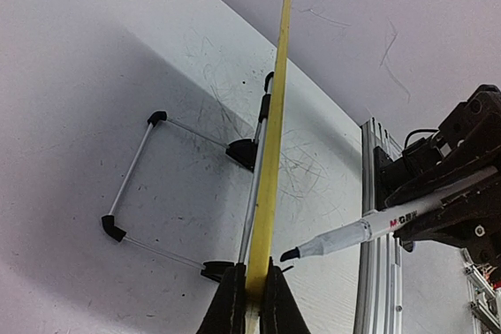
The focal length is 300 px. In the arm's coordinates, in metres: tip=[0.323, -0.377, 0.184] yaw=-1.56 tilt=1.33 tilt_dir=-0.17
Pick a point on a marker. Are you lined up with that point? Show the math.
Marker: pixel (375, 223)
Spot straight below the gripper: (123, 318)
Offset right in the image ~ 0.038 m
Offset up in the image ~ 0.020 m
Image right, in the arm's axes = (cos(yaw), sin(yaw)) = (cos(-1.56), sin(-1.56)) = (0.011, -1.000)
Image up, in the arm's axes = (-sin(yaw), cos(yaw)) = (1.000, 0.011)
Move = offset right * image right + offset up * image up = 0.038 * (0.011, -1.000) + 0.020 * (1.000, 0.011) = (0.020, -0.038) m
Target = tip + move = (0.323, -0.377) + (0.020, -0.038) = (0.343, -0.415) m
Distance to move = sqrt(0.020**2 + (-0.038)**2) = 0.043 m
Lined up (within 0.02 m)? 0.043 >= 0.02, so no
